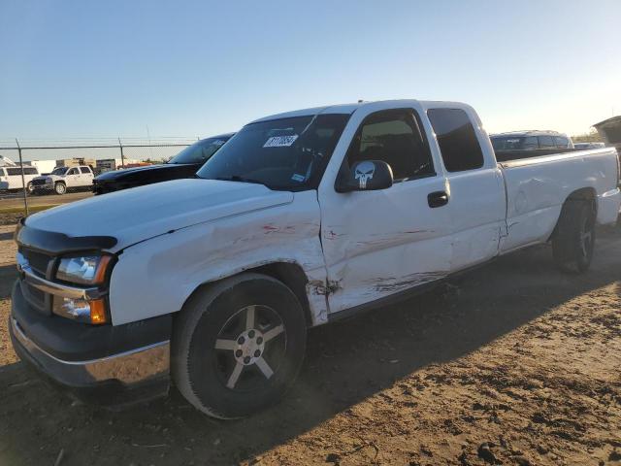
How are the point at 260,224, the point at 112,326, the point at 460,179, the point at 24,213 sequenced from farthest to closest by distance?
1. the point at 24,213
2. the point at 460,179
3. the point at 260,224
4. the point at 112,326

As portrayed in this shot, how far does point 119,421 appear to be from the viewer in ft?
9.86

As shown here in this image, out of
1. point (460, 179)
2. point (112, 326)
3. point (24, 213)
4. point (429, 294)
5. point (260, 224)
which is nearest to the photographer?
point (112, 326)

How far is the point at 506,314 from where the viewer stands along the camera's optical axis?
4555 millimetres

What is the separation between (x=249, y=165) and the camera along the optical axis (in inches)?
150

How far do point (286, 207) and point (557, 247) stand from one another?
12.7ft

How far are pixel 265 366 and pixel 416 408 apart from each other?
0.97 metres

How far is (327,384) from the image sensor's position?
335 centimetres

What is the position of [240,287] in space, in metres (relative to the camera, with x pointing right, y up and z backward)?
(-0.40, -0.31, -2.75)

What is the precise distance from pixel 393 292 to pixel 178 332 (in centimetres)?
172

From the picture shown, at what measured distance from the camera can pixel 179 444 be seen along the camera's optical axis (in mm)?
2729

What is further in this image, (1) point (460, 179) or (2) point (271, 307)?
(1) point (460, 179)

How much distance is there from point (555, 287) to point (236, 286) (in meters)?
3.99

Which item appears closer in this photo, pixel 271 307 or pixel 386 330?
pixel 271 307

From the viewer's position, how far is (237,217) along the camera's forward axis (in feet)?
9.16

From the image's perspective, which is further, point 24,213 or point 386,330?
point 24,213

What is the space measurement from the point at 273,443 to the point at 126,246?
1.34 meters

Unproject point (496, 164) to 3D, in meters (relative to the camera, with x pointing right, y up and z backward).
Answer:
(1.73, 0.64, -4.52)

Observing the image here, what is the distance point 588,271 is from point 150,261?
536 cm

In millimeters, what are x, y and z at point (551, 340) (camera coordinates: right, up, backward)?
(1948, -866, -3918)

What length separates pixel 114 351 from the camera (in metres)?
2.38

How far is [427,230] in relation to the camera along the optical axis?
379 centimetres

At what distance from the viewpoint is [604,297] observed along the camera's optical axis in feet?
16.0
